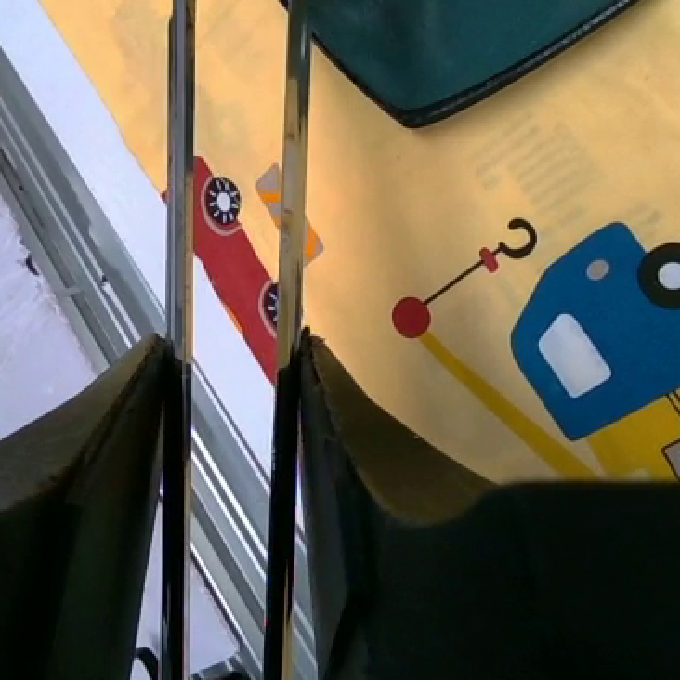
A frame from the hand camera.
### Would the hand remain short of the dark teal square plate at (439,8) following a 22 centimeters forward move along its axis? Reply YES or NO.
NO

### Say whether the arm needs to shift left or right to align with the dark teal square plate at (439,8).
Should be right.

